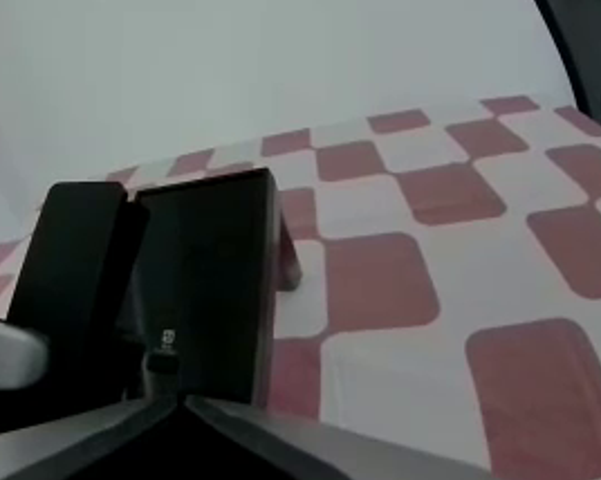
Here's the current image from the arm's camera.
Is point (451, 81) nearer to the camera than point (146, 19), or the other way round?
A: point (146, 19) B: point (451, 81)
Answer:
A
